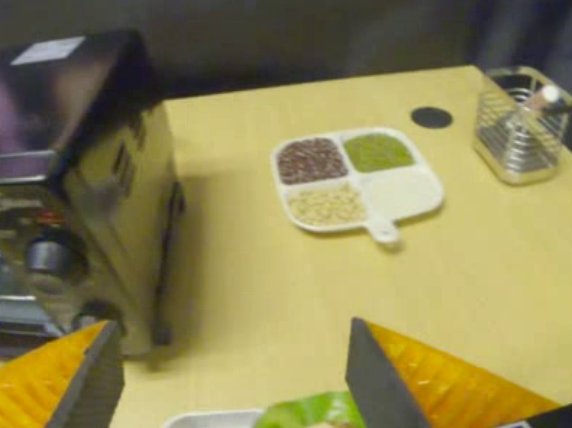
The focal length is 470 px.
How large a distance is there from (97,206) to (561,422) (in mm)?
228

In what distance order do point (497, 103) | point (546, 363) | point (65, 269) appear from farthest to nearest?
1. point (497, 103)
2. point (546, 363)
3. point (65, 269)

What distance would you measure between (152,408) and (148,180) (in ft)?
0.616

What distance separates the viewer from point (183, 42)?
0.596 m

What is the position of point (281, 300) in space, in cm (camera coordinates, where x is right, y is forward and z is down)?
(-0.2, 35.6, 7.5)

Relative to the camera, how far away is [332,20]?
0.582 m

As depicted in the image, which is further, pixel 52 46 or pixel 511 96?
pixel 511 96

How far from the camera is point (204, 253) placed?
1.290ft

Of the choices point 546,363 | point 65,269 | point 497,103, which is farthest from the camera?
point 497,103

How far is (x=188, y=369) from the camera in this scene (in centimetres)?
31.1

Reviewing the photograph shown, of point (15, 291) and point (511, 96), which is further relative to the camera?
point (511, 96)

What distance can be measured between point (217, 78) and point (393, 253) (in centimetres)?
40.6

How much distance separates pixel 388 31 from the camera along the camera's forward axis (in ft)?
1.958

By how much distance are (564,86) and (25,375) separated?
2.790 ft

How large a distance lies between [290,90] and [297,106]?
0.048 m

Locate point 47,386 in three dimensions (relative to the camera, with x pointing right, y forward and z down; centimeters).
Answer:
(-5.6, 9.9, 5.1)

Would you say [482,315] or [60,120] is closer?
[60,120]

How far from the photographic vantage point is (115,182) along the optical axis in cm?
26.7

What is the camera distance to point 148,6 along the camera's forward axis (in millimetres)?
553

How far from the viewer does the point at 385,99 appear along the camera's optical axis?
576 millimetres

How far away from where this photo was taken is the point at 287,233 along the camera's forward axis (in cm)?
40.7

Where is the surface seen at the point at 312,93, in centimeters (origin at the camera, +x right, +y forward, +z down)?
(3.5, 59.3, -17.7)

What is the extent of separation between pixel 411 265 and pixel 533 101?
0.653 feet
